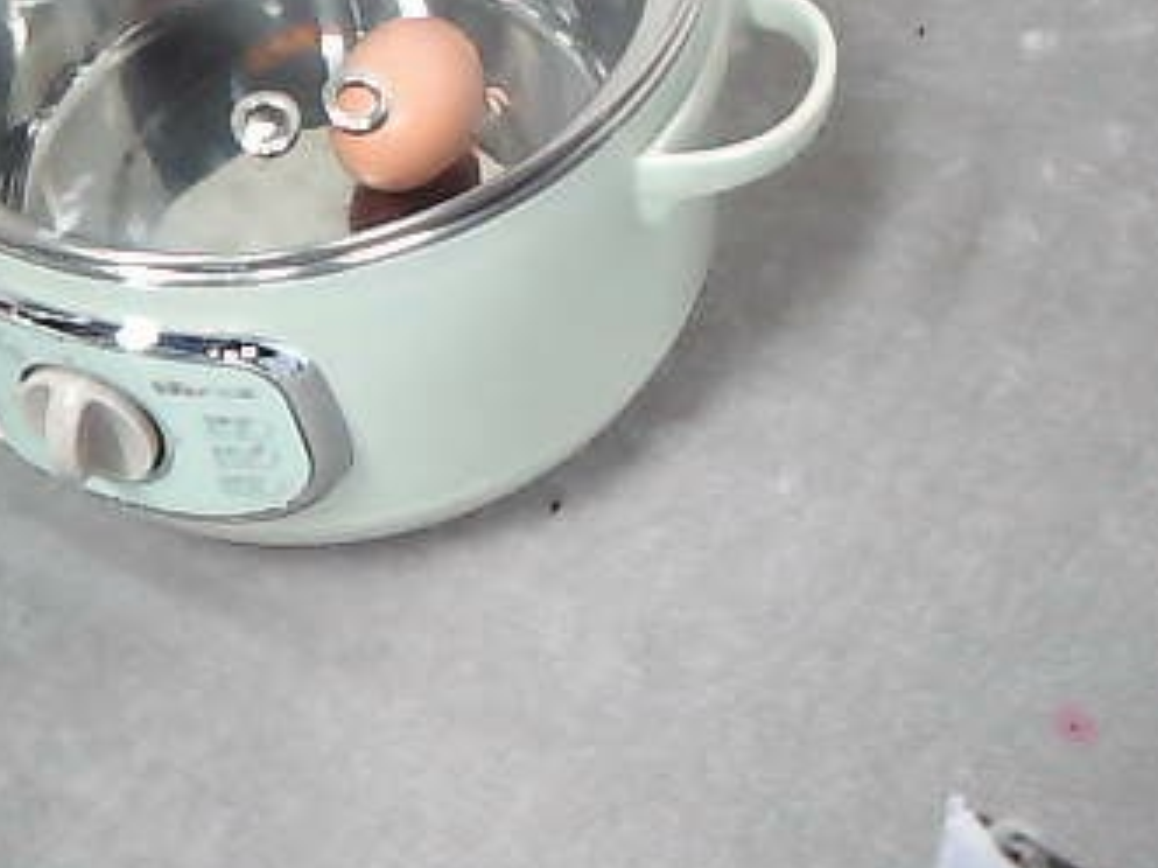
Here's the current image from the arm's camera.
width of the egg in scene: 1.8 inches
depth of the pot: 15.8 inches
